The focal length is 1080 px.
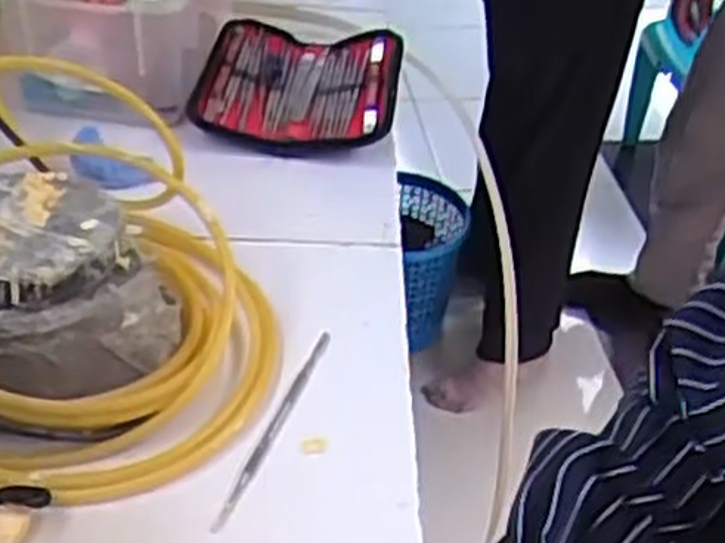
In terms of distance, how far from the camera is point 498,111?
1.586 meters

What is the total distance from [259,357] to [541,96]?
1022mm

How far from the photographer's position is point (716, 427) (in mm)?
365

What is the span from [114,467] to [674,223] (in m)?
1.360

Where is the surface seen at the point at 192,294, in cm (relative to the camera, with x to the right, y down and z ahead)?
(-11.3, 1.5, 72.2)

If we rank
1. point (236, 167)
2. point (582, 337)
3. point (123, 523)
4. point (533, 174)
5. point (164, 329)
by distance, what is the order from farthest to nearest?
1. point (582, 337)
2. point (533, 174)
3. point (236, 167)
4. point (164, 329)
5. point (123, 523)

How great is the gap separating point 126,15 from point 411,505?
0.455 metres

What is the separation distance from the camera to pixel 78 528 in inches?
23.31

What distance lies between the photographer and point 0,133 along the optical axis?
84.7 centimetres

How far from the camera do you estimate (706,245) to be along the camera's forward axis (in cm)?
183.8

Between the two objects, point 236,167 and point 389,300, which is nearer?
point 389,300

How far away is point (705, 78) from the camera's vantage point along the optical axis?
1.619 meters

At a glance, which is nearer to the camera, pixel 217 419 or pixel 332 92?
pixel 217 419

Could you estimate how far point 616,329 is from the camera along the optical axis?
197.6 cm

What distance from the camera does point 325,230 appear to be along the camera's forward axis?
0.828m

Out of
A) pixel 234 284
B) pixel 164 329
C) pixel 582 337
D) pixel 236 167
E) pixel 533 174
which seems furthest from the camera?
pixel 582 337

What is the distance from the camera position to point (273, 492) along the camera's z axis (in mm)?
622

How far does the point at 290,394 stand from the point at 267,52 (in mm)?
409

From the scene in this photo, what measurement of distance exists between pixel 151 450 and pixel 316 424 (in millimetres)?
100

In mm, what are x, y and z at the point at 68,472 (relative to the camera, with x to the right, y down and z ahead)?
(-167, 115, 620)

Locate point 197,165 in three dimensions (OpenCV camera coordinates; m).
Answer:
(-0.139, -0.089, 0.914)

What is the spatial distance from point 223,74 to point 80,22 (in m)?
0.134

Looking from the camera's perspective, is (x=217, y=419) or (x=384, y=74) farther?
(x=384, y=74)
